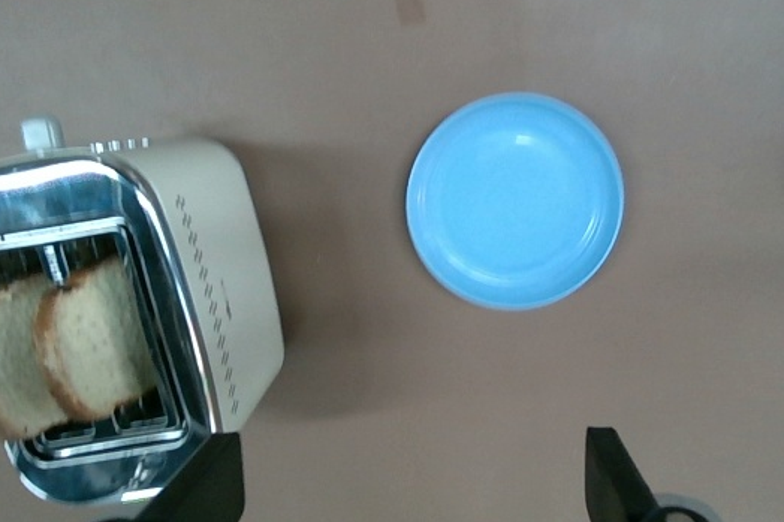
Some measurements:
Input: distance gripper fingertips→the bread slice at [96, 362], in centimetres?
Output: 30.4 cm
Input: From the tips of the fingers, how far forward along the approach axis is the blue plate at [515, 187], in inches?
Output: 15.3 in
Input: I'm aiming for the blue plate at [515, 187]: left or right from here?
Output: Right
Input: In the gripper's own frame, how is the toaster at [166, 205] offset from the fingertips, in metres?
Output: Left 0.183 m, up 0.054 m and forward 0.227 m
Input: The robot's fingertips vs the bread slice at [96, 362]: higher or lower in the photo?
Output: Lower
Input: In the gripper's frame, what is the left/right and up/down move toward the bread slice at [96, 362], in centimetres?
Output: Left 22.1 cm and down 4.6 cm
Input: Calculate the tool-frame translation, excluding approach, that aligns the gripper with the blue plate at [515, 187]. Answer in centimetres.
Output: Right 6.6 cm and up 6.2 cm
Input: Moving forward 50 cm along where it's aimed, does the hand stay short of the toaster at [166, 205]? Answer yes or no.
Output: No
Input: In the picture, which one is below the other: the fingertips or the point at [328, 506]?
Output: The point at [328, 506]
